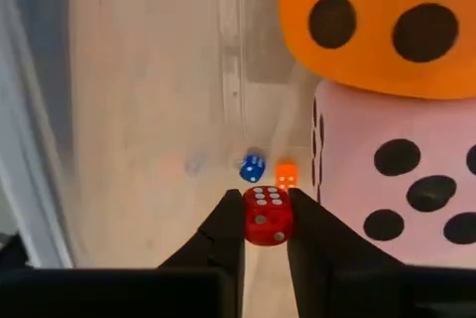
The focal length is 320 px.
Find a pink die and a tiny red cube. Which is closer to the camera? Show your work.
Pink die: pixel (421, 179), depth ≈ 13.0 cm
Tiny red cube: pixel (268, 218), depth ≈ 9.2 cm
Depths: 9.2 < 13.0
Answer: tiny red cube
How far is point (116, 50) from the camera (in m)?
0.21
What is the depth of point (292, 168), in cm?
22.4
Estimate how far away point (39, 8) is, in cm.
20.4
